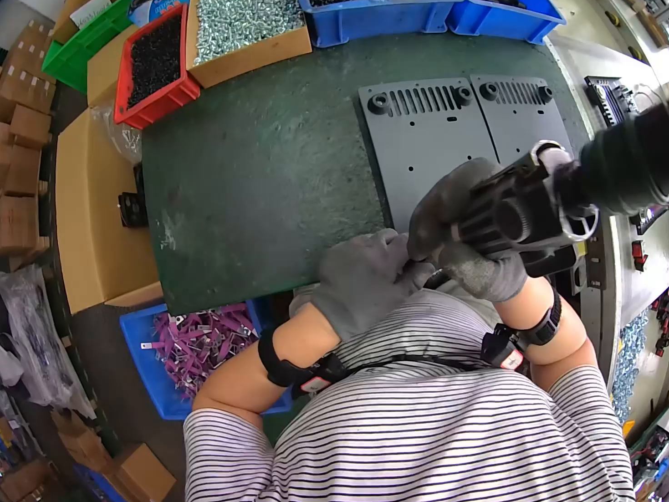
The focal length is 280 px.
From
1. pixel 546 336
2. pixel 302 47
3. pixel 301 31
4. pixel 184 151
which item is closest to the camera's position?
pixel 546 336

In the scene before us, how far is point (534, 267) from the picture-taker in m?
0.107

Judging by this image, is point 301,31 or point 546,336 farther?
point 301,31

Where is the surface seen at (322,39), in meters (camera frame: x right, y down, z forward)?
(-0.018, -0.282, 0.295)

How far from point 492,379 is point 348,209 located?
23.8 cm

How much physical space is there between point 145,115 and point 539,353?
59.4 centimetres

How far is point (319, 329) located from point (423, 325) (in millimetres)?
149

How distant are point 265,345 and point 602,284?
0.576m

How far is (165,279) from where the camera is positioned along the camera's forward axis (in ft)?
1.102

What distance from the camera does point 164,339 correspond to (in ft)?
2.111

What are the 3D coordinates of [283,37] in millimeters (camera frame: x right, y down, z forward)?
(-66, -263, 267)

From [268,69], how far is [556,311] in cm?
45.5

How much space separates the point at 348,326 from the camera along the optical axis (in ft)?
0.845

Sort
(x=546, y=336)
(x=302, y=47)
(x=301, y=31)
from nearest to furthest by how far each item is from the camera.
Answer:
(x=546, y=336) < (x=301, y=31) < (x=302, y=47)

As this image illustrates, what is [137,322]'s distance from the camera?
59.2 centimetres

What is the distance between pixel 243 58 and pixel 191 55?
77mm

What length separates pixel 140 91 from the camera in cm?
30.4

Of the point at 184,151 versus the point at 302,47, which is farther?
the point at 184,151

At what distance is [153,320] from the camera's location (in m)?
0.674

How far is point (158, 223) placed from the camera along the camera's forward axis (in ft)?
1.084

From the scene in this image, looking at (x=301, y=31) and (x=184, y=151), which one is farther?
(x=184, y=151)

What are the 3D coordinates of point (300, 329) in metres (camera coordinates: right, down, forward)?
(-0.035, 0.079, 0.274)

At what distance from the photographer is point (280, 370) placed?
0.904 feet
